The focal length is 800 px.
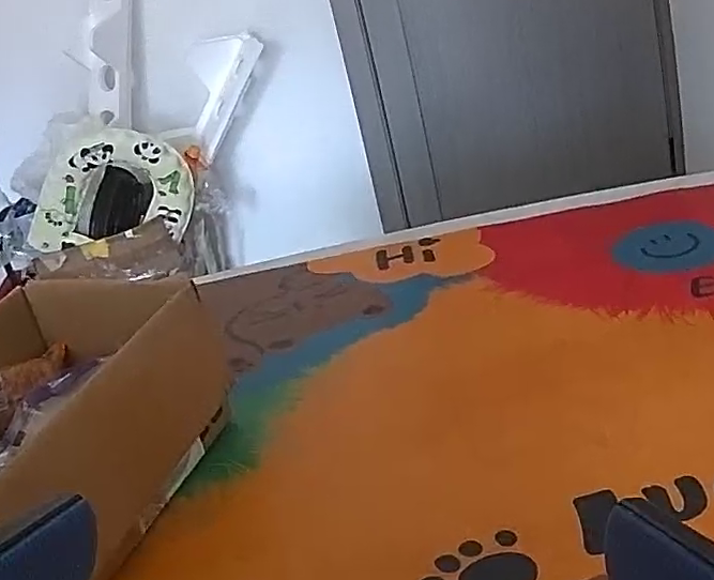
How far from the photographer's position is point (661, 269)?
55.8 cm

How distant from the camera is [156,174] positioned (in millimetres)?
1794

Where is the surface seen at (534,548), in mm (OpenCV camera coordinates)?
(83, 120, 353)

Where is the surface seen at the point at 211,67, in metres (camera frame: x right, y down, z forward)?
(-0.367, -0.564, 1.953)

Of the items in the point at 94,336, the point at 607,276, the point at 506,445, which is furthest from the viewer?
the point at 607,276

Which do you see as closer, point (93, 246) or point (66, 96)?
point (93, 246)

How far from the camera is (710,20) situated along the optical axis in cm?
166.1

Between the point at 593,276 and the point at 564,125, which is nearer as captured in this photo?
the point at 593,276

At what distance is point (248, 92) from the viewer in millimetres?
2021

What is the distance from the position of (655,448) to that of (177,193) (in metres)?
1.572

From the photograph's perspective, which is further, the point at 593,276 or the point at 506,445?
the point at 593,276

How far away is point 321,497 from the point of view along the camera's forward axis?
16.56 inches

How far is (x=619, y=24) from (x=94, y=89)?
137.4 centimetres

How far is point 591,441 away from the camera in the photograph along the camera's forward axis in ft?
1.347

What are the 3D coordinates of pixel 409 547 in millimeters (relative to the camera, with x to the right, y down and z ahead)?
(26, 124, 372)

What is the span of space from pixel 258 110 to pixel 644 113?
1.044 meters

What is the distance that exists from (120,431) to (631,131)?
1.968 metres

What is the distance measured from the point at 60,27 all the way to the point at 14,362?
1.699 m

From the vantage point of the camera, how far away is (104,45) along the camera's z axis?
1.872 meters

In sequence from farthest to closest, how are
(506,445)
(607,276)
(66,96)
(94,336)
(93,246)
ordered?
(66,96)
(93,246)
(607,276)
(94,336)
(506,445)

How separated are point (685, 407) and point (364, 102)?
5.643 feet

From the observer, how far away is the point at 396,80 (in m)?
2.023

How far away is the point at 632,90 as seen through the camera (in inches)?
79.91
